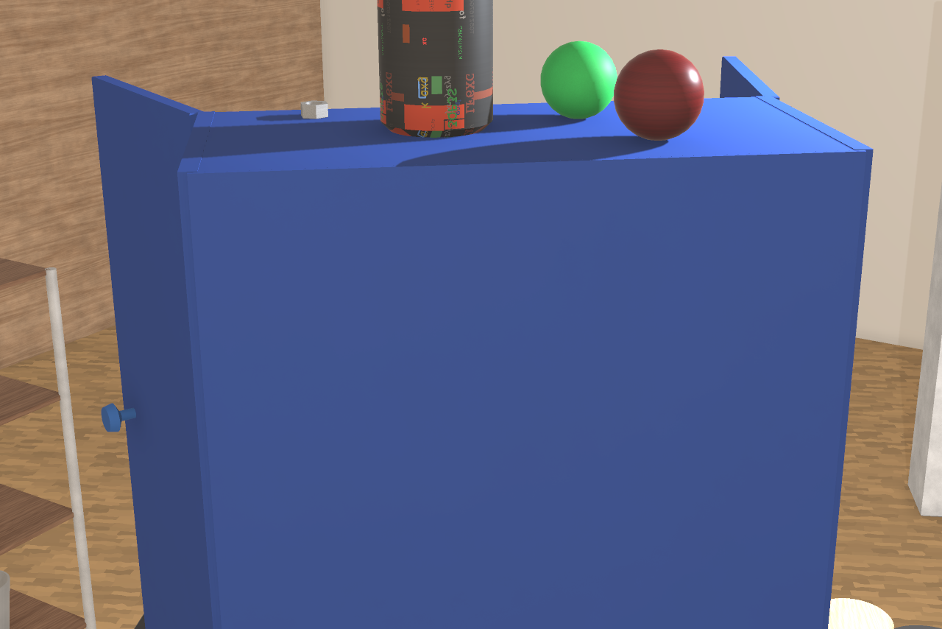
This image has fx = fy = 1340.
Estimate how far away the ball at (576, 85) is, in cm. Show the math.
True size ~ 5.6 cm
Edge pixels: (570, 118), (585, 41)
Size in pixels = sqrt((585 - 570)**2 + (118 - 41)**2) = 78 px
Depth = focal length * true size / size in pixels = 1340 * 5.6 / 78 = 96.2 cm
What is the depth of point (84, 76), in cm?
450.6
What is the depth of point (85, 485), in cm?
360.7
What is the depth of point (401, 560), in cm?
94.6
